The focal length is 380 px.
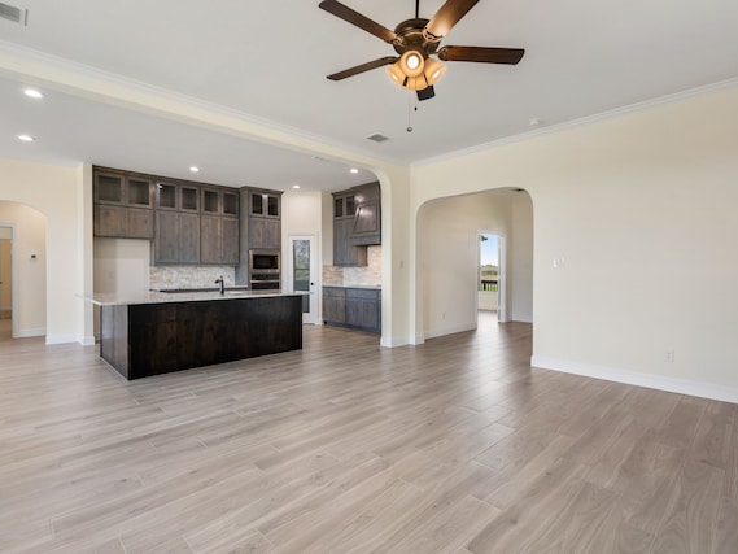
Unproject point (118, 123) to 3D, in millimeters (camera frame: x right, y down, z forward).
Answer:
(-2931, -1795, 4507)

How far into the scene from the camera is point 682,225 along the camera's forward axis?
3805 mm

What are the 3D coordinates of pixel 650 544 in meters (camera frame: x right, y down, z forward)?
(1.32, 1.25, 1.76)

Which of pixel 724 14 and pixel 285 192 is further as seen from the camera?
pixel 285 192

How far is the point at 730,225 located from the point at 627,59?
190cm

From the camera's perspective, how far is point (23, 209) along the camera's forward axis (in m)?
7.22

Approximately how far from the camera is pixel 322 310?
8.65 metres

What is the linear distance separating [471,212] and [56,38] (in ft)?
22.5

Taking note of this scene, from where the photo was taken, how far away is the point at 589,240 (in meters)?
4.43

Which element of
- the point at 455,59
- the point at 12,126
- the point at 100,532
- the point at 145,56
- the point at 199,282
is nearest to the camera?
the point at 100,532

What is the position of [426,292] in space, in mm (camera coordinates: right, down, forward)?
(1059, 287, 7010)

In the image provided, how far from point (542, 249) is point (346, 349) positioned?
3.19m

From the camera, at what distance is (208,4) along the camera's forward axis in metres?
2.51

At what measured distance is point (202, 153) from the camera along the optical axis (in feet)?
18.6

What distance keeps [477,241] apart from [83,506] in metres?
7.56

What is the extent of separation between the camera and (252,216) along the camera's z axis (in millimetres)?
8071

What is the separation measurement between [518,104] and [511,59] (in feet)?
5.60

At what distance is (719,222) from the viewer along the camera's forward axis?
3.61m

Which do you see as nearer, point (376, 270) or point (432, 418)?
point (432, 418)

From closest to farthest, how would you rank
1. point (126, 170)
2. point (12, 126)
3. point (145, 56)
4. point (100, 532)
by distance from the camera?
point (100, 532) → point (145, 56) → point (12, 126) → point (126, 170)

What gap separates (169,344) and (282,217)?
4.50 meters

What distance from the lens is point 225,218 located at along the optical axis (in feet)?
26.4
